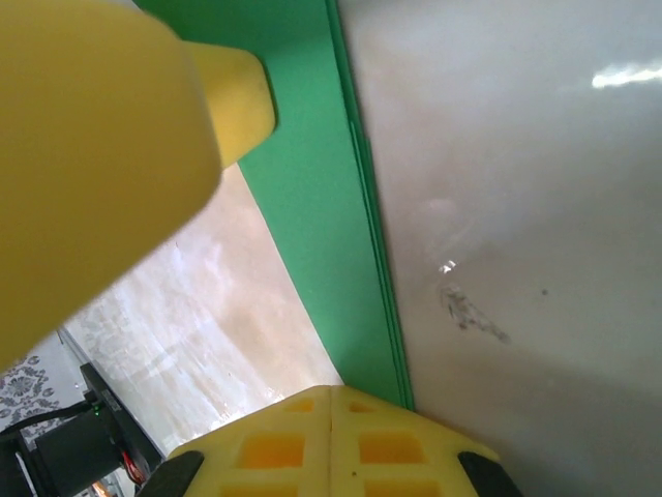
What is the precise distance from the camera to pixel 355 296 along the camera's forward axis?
0.077 metres

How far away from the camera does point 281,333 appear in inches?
4.15

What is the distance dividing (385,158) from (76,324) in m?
0.444

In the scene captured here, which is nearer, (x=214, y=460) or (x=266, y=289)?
(x=214, y=460)

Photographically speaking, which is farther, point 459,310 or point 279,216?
point 279,216

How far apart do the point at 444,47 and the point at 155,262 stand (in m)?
0.140

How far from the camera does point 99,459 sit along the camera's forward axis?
0.351 m

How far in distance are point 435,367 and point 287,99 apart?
5.2 centimetres

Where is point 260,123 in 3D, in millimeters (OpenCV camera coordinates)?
(-12, -22, 69)

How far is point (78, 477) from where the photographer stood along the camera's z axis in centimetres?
33.9

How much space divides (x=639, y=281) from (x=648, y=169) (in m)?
0.012

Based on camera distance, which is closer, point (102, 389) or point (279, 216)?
point (279, 216)

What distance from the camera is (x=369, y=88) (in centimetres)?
6.0

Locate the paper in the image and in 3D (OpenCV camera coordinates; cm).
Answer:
(322, 207), at (-0.2, -0.8, 7.4)

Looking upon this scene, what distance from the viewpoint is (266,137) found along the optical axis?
7.5 centimetres

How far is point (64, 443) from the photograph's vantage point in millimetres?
342

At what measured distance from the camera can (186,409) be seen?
20.1 centimetres

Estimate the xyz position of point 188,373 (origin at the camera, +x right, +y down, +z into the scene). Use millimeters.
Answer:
(-62, 53, 177)
